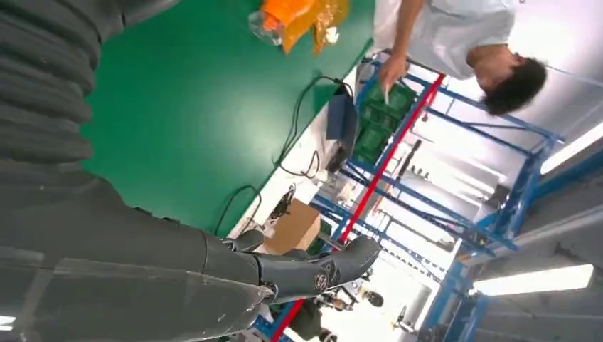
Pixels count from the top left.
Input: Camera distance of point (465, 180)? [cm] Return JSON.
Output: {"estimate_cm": 476.5}
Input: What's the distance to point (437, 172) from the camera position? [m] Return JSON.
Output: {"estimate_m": 4.905}
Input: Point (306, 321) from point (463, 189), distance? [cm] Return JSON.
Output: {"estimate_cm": 333.9}
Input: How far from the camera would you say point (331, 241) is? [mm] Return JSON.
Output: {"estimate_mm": 2239}
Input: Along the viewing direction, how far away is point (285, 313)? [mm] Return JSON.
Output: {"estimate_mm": 2060}
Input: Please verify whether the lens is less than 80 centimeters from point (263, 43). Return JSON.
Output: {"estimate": true}
